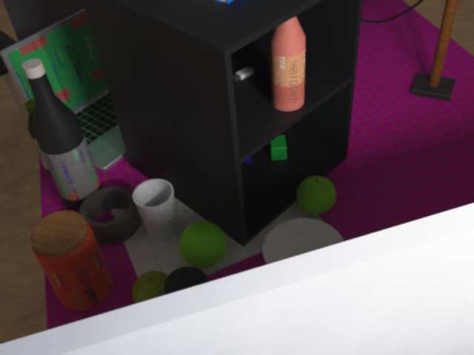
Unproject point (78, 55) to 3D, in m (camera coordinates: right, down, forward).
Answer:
(-0.353, -0.271, 1.160)

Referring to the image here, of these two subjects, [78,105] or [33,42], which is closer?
[33,42]

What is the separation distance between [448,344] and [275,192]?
504 millimetres

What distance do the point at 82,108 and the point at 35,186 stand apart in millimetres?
1039

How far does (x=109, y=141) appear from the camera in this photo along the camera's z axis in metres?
1.11

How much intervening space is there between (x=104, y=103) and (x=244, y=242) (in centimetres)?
53.7

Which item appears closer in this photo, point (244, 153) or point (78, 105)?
point (244, 153)

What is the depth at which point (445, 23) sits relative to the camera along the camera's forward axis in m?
1.06

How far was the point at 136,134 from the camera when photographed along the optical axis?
95.2cm

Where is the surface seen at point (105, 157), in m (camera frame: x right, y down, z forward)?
(-0.269, -0.042, 1.070)

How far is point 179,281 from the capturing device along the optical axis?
0.73m

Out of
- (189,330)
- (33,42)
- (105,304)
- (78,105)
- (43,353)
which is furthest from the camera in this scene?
(78,105)

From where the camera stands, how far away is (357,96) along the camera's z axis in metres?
1.18

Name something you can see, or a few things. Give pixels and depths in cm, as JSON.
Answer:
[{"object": "USB stick", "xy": [243, 73], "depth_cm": 90.6}, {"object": "bottle", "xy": [287, 66], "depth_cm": 77.7}]

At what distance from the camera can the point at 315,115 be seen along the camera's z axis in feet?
3.32

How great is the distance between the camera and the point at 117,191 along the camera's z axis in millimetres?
941

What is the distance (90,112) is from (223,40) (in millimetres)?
627

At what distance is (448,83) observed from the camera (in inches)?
45.94
